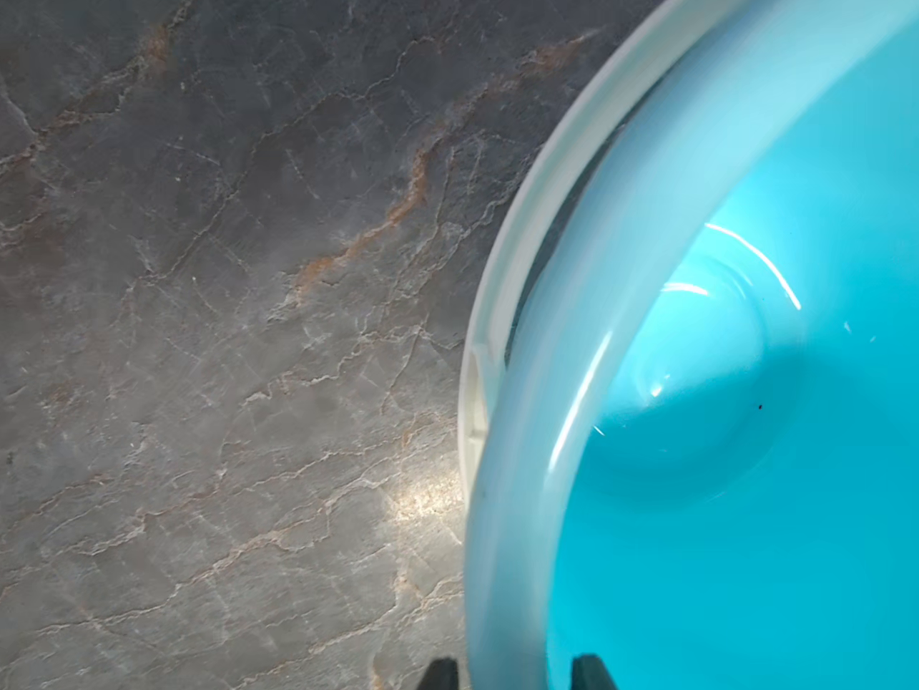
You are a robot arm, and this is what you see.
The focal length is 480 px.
Which horizontal and vertical shift centers the end effector on the bucket @ (824, 389)? Reply in plain English.
Answer:
To aim the arm at the bucket @ (824, 389), jog it 116 mm right and 16 mm up.
How far to go forward till I'm level with the bucket @ (824, 389)? Reply in plain English.
Answer:
Along the gripper's pointing direction, the bucket @ (824, 389) lies ahead of the fingertips by 98 mm.
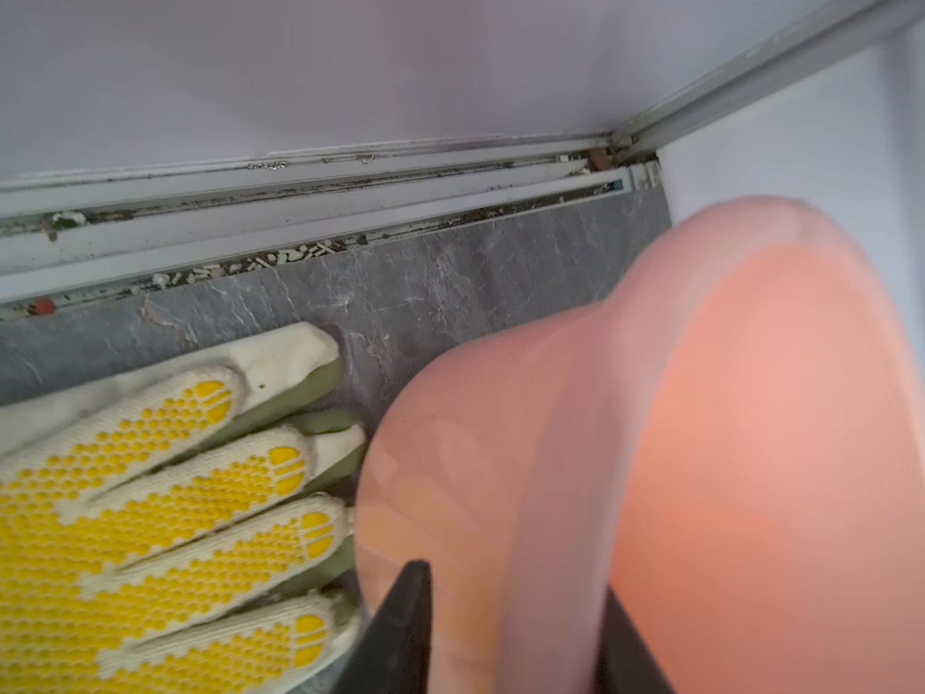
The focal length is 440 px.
How far to go forward till I'm level with the yellow-dotted glove @ (53, 577)? Reply in plain English.
Answer:
Along the gripper's pointing direction, the yellow-dotted glove @ (53, 577) lies ahead of the fingertips by 32 mm.
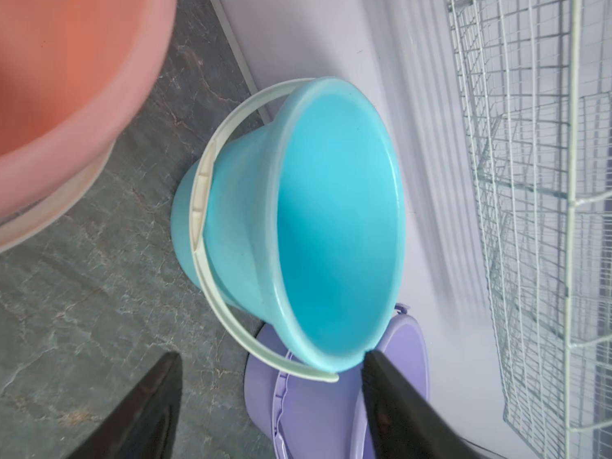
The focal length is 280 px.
How far to go forward till I'm level with the white handle @ (204, 172)? Reply in plain English.
Answer:
Along the gripper's pointing direction, the white handle @ (204, 172) lies ahead of the fingertips by 142 mm.
